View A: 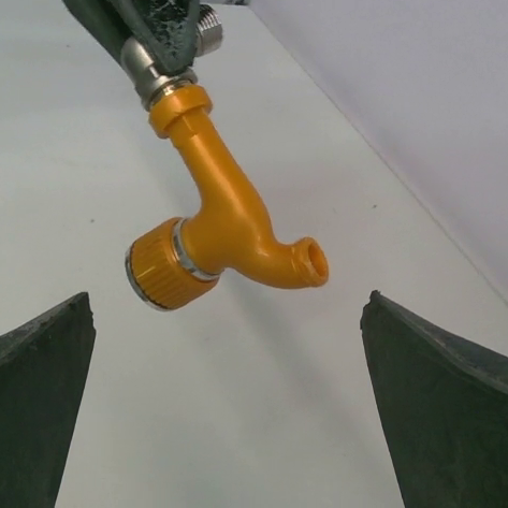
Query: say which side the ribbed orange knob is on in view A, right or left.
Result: left
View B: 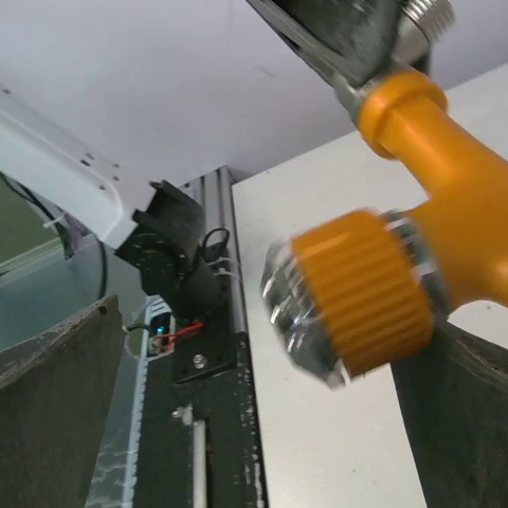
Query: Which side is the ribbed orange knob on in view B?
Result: right
